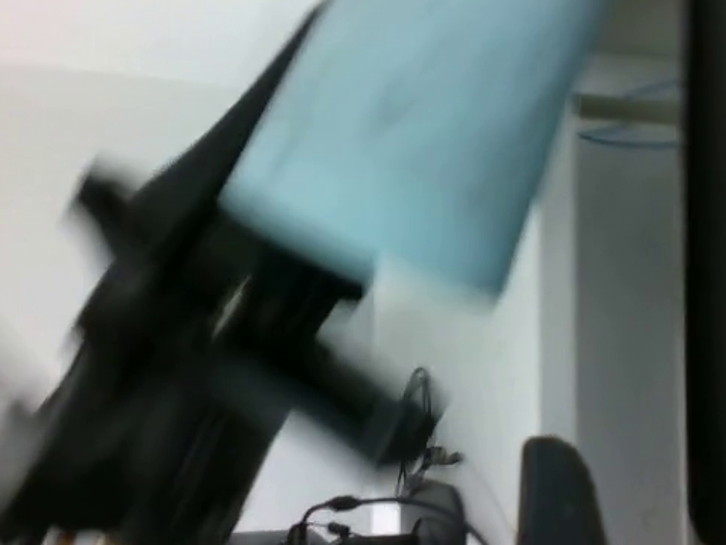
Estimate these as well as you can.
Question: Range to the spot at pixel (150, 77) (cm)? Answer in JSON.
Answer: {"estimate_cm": 121.1}

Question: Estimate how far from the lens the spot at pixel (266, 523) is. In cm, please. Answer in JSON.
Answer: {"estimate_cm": 121.0}

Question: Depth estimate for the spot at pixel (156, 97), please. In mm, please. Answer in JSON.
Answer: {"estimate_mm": 1201}

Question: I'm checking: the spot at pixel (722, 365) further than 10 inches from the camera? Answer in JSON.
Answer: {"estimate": true}

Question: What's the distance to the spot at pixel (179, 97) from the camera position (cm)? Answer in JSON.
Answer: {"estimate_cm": 120.6}

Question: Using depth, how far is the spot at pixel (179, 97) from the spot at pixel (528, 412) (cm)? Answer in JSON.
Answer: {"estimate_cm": 67.8}

